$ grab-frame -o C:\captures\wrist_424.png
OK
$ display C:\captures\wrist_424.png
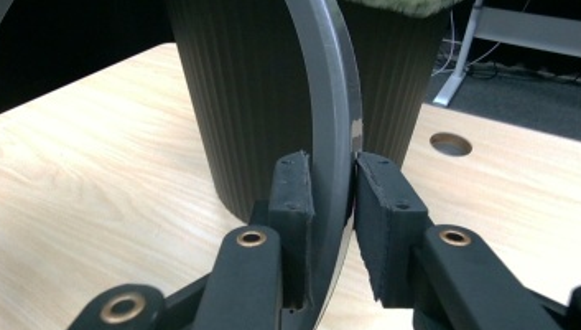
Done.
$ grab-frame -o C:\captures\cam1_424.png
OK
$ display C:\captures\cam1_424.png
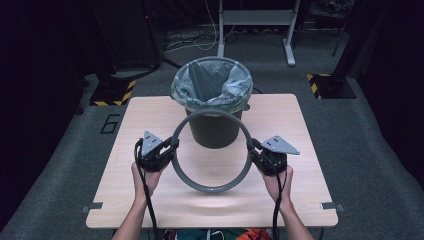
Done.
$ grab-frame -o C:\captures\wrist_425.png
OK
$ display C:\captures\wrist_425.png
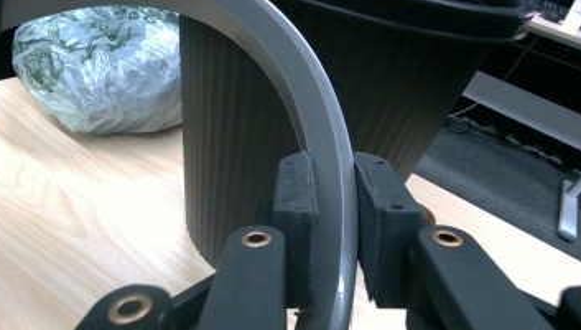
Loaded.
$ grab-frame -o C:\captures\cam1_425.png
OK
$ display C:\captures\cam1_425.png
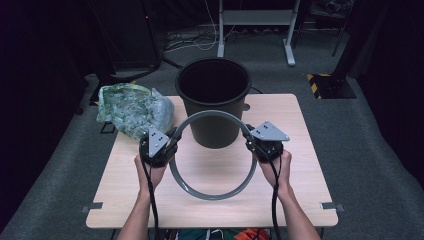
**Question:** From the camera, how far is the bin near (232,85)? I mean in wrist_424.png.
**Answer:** 23.4 cm

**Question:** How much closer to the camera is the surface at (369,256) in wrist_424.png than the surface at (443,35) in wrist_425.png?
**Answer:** 7.0 cm

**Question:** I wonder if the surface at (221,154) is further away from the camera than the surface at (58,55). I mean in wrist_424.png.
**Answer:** no

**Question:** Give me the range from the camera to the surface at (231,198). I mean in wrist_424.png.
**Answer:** 32.7 cm

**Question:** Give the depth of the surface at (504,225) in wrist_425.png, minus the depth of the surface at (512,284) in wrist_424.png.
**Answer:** 42.2 cm

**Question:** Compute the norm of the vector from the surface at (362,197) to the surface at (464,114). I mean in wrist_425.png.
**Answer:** 227.7 cm

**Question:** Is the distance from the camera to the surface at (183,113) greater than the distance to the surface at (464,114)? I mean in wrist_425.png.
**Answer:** no

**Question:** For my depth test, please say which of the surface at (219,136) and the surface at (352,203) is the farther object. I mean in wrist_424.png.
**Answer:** the surface at (219,136)

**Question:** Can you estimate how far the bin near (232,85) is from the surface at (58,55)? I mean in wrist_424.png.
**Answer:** 113.0 cm

